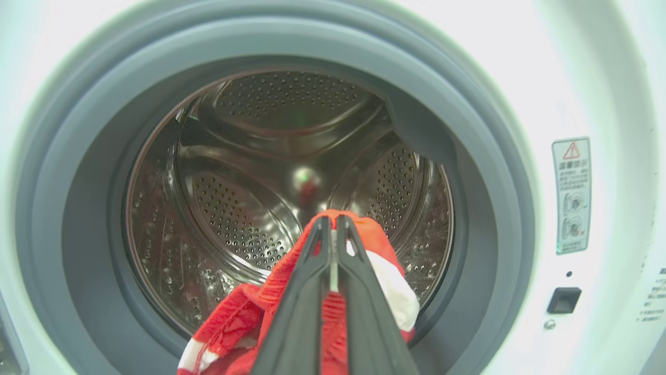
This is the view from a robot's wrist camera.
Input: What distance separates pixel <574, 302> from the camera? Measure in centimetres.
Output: About 16.3 cm
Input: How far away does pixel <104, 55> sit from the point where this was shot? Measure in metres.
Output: About 0.118 m
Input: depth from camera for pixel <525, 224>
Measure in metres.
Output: About 0.147 m
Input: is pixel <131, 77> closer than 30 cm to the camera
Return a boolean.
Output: True
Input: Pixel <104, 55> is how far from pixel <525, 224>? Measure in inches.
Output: About 9.6 in
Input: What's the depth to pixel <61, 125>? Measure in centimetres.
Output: About 12.7 cm
